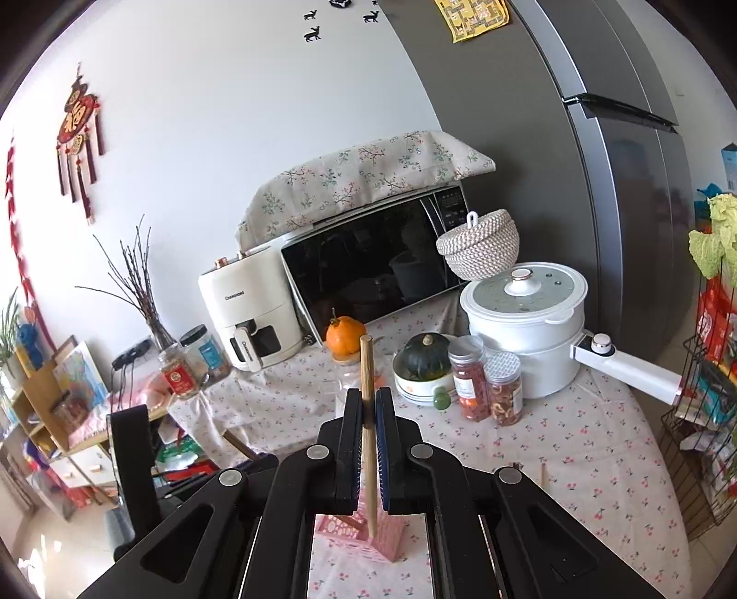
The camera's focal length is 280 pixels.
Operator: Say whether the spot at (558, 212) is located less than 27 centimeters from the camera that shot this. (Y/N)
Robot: N
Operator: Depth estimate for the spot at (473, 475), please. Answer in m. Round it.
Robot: 0.07
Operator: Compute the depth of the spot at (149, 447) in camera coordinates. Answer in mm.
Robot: 120
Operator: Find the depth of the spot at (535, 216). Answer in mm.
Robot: 605
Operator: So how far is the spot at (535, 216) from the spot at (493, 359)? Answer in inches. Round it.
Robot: 18
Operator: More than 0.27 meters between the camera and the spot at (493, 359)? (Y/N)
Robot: Y
